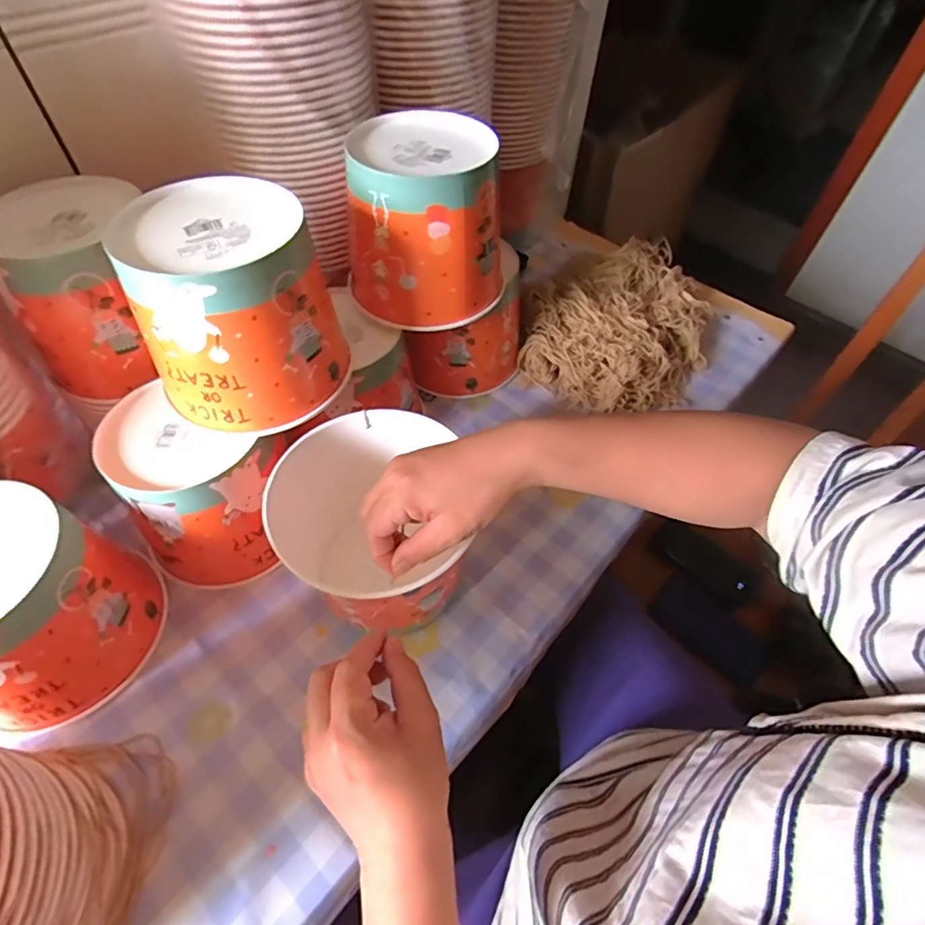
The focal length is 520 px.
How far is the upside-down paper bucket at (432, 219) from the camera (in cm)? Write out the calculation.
Endpoints: (423, 109), (423, 330)
Physical span ≈ 20.8 cm
Apparent span = 330 - 109 = 221 px
Depth = focal length * physical span / apparent span = 520 * 20.8 / 221 = 48.9 cm
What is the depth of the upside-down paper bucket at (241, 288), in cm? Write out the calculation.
Endpoints: (182, 180), (289, 428)
Physical span ≈ 21.2 cm
Apparent span = sqrt((289 - 182)^2 + (428 - 180)^2) = 270 px
Depth = focal length * physical span / apparent span = 520 * 21.2 / 270 = 40.8 cm
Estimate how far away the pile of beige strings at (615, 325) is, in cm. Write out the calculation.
Endpoints: (527, 325), (708, 325)
Physical span ≈ 23.4 cm
Apparent span = 708 - 527 = 181 px
Depth = focal length * physical span / apparent span = 520 * 23.4 / 181 = 67.2 cm
